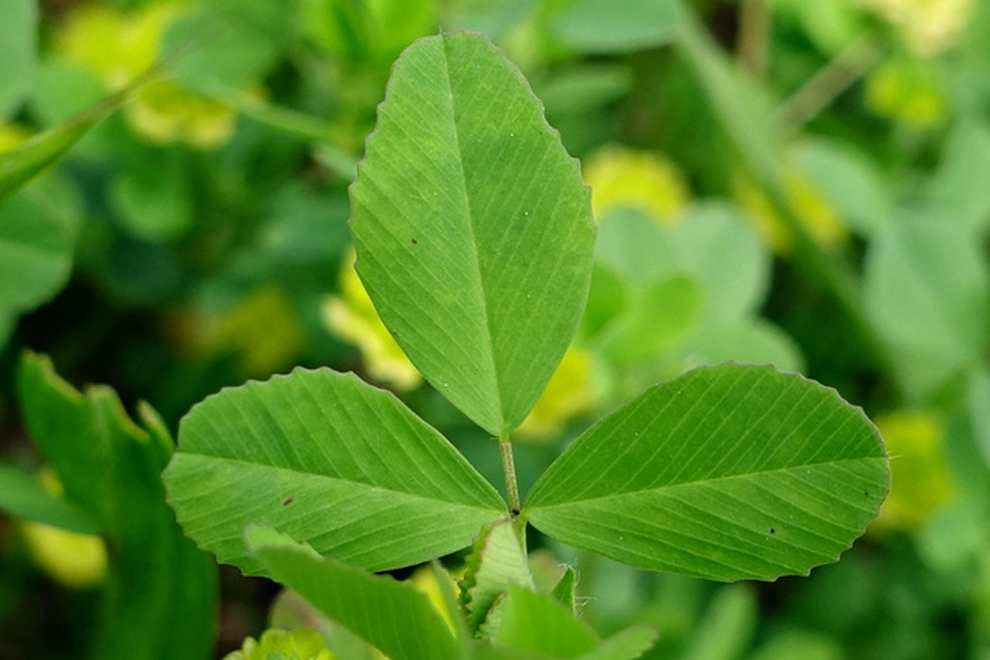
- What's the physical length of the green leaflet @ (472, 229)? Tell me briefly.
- Somewhere around 0.6 inches.
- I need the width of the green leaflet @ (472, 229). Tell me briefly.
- 0.3 inches, roughly.
